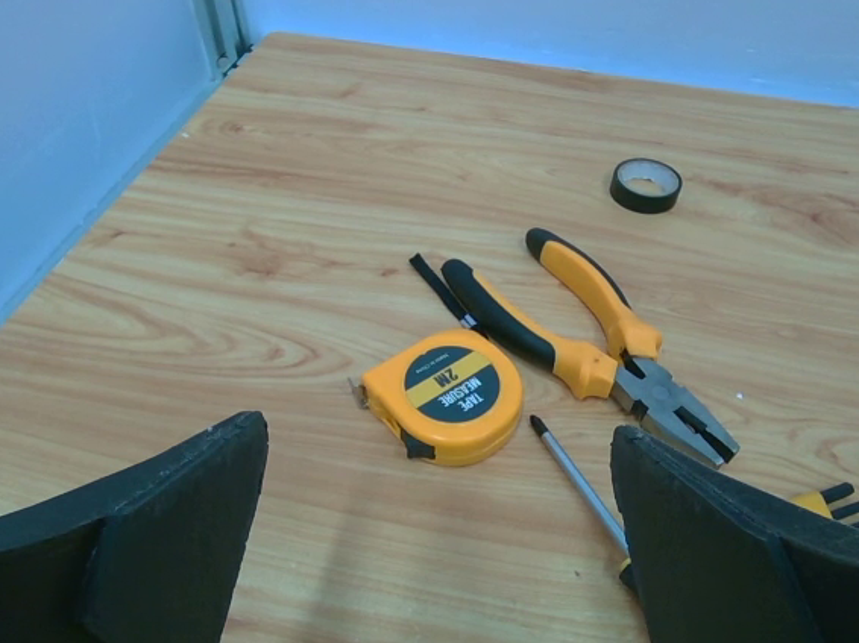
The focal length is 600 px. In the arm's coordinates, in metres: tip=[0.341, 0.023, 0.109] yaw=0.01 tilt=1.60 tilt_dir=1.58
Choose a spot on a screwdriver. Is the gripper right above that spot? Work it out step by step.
Screwdriver: at (557, 452)
Going straight down, the gripper lands at: (431, 579)
Gap right in the image: about 0.053 m
Gap up in the image: about 0.053 m
Image right, in the arm's axes = (cos(yaw), sin(yaw)) = (cos(0.01), sin(0.01)) = (1.000, 0.010)
Image up, in the arm's axes = (-sin(yaw), cos(yaw)) = (-0.010, 1.000)
Move = gap right * image right + gap up * image up = 0.053 * (1.000, 0.010) + 0.053 * (-0.010, 1.000) = (0.052, 0.054) m
Goal = tip + move = (0.341, 0.023) + (0.052, 0.054) = (0.393, 0.077) m
Distance to move = sqrt(0.052^2 + 0.054^2) = 0.075 m
Lined up (within 0.02 m)? 0.075 >= 0.02, so no
